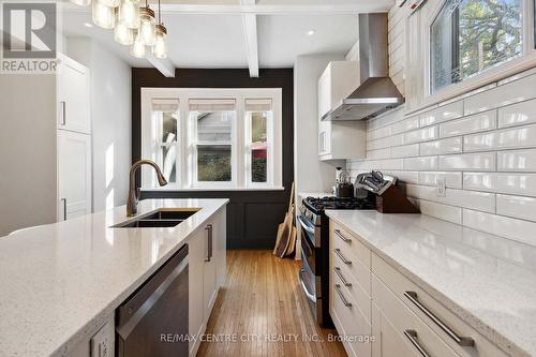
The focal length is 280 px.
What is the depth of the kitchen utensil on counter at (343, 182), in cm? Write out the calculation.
Endpoints: (341, 167), (341, 198)
Physical span ~ 31.4 cm
Span in pixels = 198 - 167 = 31 px
Distance from the camera = focal length * physical span / span in pixels = 280 * 31.4 / 31 = 283.6 cm
